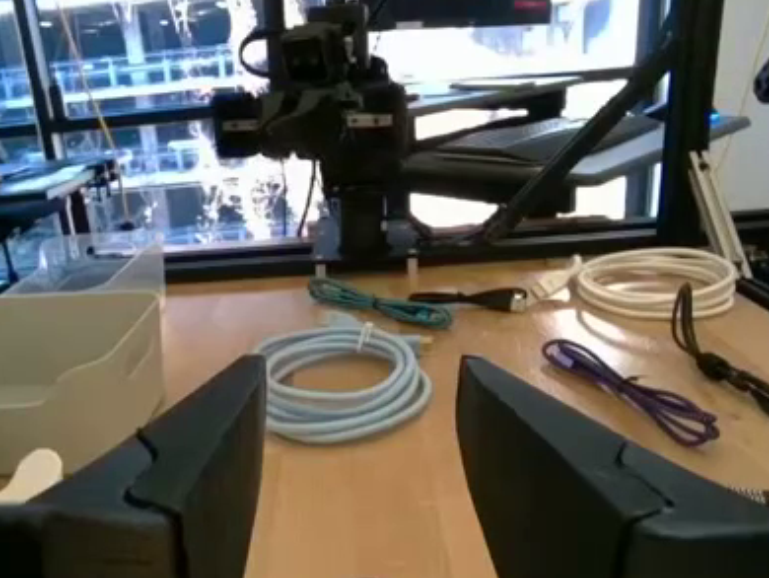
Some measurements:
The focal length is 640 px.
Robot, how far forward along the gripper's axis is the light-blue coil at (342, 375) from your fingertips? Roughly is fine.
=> about 0.37 m
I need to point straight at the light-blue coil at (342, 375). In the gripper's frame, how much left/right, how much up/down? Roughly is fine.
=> 0.02 m to the right; 0.20 m down
